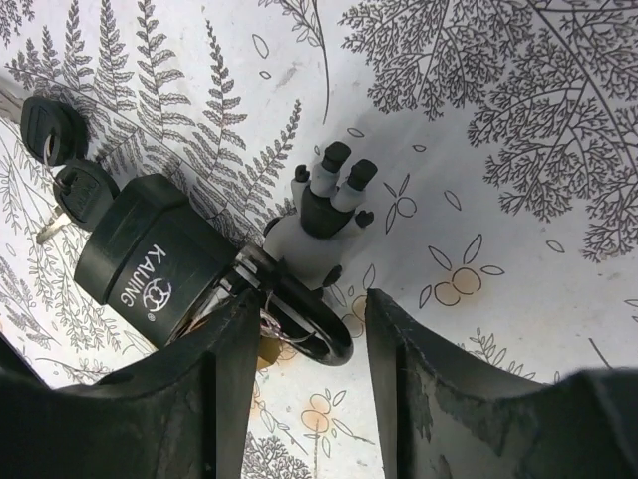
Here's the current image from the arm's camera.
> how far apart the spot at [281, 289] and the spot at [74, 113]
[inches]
4.9 inches
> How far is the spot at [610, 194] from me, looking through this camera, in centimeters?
12.0 centimeters
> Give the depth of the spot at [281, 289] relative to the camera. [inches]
5.3 inches
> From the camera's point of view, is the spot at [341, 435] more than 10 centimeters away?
Yep
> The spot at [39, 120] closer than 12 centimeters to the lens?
Nope
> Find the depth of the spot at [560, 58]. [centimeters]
11.6 centimeters
